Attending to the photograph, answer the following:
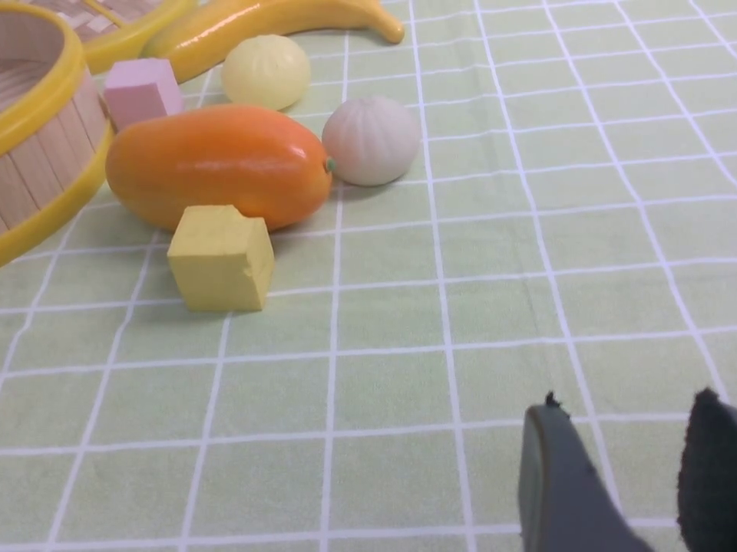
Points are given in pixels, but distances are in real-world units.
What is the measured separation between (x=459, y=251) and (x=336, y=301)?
64 millimetres

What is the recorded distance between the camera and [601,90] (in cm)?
42.2

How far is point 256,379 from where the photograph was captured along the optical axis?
28.3cm

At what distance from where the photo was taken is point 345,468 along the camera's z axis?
24.9 centimetres

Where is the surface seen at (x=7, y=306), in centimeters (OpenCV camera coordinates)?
(-17.2, 1.4, 32.9)

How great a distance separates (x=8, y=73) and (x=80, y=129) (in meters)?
0.114

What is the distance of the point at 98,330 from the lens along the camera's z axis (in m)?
0.312

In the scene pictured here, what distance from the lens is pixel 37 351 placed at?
30.6cm

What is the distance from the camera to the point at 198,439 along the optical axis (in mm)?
265

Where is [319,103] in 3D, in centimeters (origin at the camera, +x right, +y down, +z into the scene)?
(-3.1, -10.9, 44.4)

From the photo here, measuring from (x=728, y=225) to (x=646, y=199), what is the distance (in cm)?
3.8

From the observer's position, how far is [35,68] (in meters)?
0.437

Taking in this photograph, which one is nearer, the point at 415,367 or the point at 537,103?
the point at 415,367

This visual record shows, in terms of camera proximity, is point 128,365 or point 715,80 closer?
point 128,365

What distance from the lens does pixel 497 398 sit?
26.6 centimetres

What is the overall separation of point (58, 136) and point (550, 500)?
340 millimetres

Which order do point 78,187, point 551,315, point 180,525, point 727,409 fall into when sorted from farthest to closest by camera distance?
point 78,187
point 551,315
point 180,525
point 727,409

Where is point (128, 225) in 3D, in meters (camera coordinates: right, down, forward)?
(-0.127, -0.027, 0.367)

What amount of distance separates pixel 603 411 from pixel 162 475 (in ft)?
0.537

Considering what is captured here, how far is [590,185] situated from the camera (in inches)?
14.00

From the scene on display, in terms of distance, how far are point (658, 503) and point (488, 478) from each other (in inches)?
2.14

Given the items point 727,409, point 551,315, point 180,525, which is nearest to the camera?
point 727,409

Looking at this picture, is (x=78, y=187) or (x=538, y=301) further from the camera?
(x=78, y=187)
